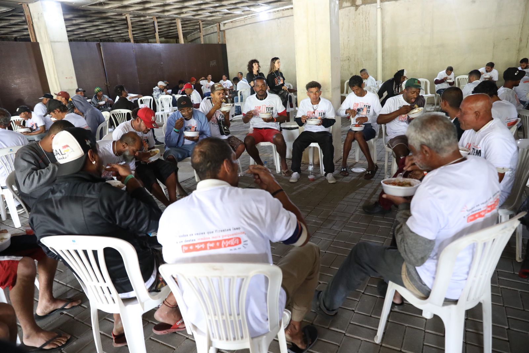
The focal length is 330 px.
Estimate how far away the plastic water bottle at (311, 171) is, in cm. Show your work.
Endpoints: (309, 162), (312, 180)
True span ≈ 27.8 cm
Apparent span = √((312 - 309)² + (180 - 162)²) = 18 px
Distance from the camera = focal length × true span / apparent span = 330 × 27.8 / 18 = 509.7 cm
